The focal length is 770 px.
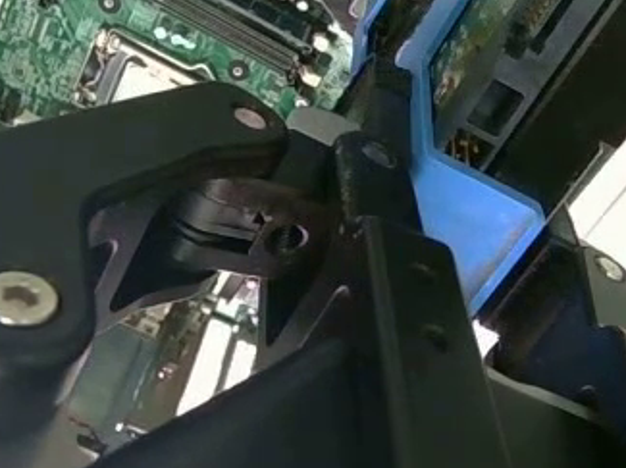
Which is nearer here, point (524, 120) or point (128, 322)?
point (524, 120)

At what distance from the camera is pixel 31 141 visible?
89 mm

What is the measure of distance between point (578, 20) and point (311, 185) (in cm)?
5.3

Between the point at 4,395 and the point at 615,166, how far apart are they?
434 millimetres

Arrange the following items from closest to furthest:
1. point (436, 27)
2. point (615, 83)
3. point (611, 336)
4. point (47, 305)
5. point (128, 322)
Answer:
point (47, 305) → point (611, 336) → point (615, 83) → point (436, 27) → point (128, 322)

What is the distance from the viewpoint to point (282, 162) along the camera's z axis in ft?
0.381

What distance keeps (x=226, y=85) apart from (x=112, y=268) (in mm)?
32

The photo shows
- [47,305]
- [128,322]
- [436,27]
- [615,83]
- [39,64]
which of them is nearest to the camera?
[47,305]

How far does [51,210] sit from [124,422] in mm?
369

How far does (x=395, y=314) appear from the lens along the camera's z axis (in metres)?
0.083

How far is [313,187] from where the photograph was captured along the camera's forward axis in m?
0.119

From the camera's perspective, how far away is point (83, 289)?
2.98 inches

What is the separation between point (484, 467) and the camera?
0.070 metres

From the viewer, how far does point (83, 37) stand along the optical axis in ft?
1.389

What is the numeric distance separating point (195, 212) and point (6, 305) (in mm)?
42

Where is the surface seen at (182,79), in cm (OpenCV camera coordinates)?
(-7.1, -8.5, 42.4)

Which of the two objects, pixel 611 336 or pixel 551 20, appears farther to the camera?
pixel 551 20

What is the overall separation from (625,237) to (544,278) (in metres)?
0.380

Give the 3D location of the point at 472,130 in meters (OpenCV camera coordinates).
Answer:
(0.029, -0.019, 0.135)

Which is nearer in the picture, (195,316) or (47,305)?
(47,305)

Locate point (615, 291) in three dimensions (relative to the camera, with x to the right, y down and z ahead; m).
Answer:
(0.048, 0.009, 0.118)

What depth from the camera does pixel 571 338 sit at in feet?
0.373

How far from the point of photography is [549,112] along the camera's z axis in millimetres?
128
